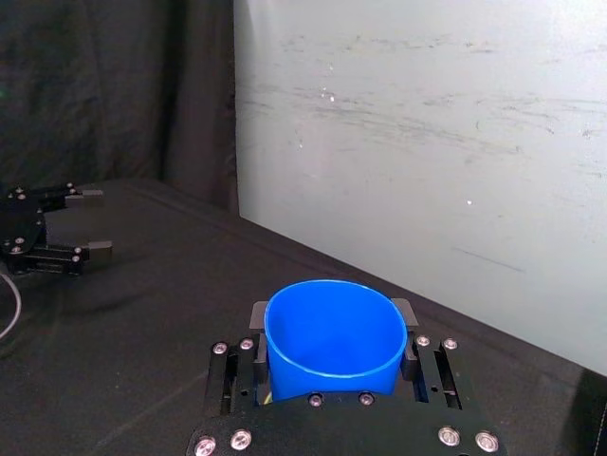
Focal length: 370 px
Determine whether the spot at (402,117) or the spot at (270,211) is closer to the camera. Answer in a sentence.
The nearer one is the spot at (402,117).
is the spot at (43,112) closer than 30 cm to the camera
(yes/no)
No
closer to camera: the spot at (74,395) or the spot at (294,429)? Answer in a sentence.
Pretty sure it's the spot at (294,429).
Tell me the distance between the camera and the spot at (564,364). Answer in a sentence.
Its depth is about 34.5 cm.
Determine whether the spot at (39,115) is located at a distance greater than 36 cm from the camera. (yes/no)
Yes
